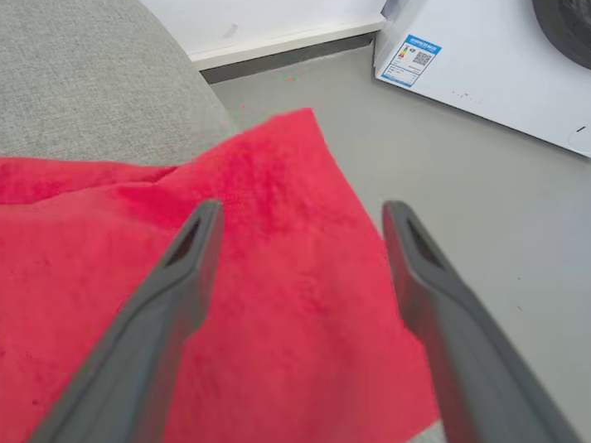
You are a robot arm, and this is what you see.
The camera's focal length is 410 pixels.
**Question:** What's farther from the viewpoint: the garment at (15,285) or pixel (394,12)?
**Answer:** Pixel (394,12).

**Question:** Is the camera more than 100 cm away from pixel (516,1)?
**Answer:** Nope.

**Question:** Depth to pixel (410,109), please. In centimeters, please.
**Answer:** 85.7 cm.

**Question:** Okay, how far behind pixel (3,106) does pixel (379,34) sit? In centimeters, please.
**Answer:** 62.4 cm.

